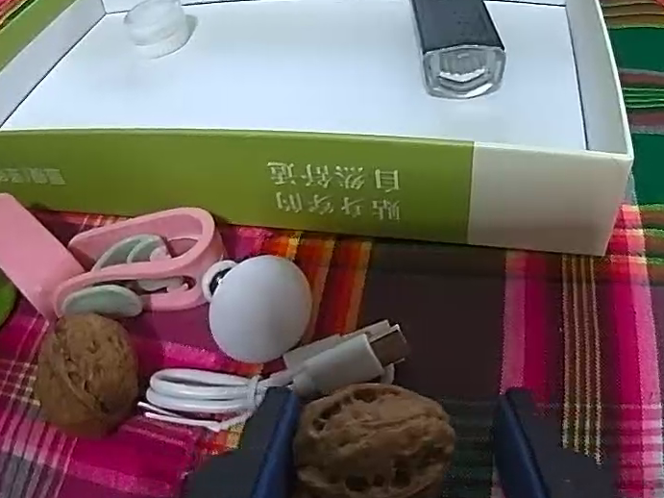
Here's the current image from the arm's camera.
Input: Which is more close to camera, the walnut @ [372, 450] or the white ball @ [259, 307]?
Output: walnut
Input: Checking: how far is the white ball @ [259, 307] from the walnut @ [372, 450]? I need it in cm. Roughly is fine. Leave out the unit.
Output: 4
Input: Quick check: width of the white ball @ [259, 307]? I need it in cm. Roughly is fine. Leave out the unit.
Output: 2
